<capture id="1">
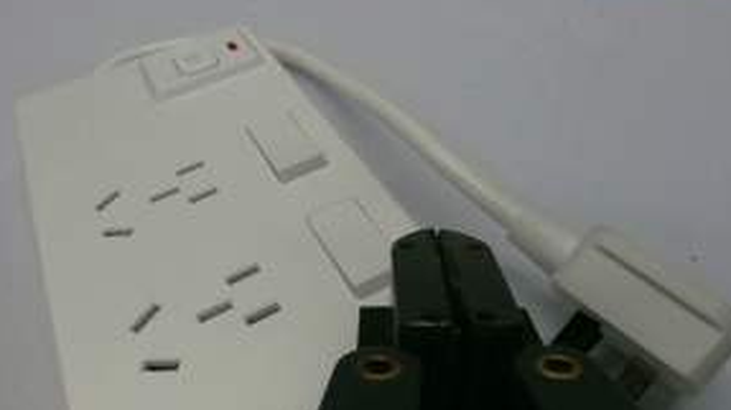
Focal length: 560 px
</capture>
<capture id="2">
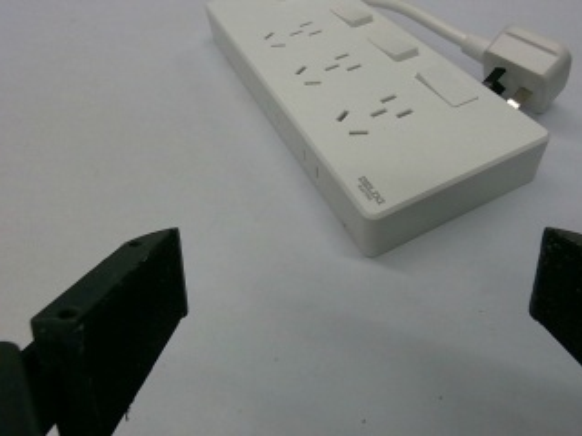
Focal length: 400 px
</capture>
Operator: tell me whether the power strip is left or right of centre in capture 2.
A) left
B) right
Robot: B)
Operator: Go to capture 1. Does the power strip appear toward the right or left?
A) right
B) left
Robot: B)
